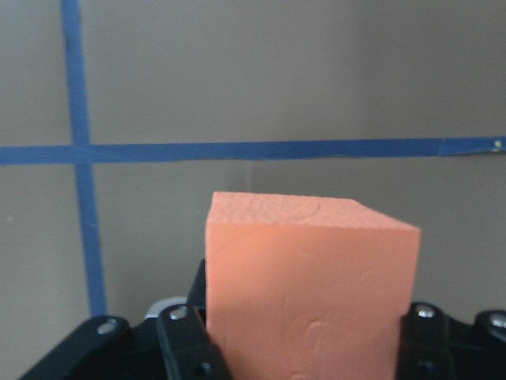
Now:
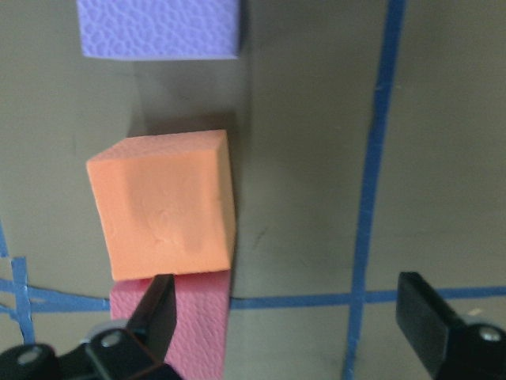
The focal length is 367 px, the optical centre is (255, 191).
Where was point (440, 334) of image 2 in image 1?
on the gripper
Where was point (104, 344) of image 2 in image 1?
on the gripper
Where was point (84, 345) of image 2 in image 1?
on the gripper
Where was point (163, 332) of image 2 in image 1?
on the gripper
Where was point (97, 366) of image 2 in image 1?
on the gripper
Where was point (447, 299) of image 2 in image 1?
out of view
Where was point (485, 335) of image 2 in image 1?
on the gripper
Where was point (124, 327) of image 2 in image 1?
on the gripper
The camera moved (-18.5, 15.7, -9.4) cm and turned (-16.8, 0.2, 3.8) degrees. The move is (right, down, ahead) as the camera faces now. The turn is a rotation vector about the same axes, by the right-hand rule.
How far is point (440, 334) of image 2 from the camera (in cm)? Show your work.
Same point in image 1: it moves with the camera, so can't triangulate
Depth ≈ 10.7 cm
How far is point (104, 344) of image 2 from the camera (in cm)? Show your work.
Same point in image 1: it moves with the camera, so can't triangulate
Depth ≈ 9.4 cm
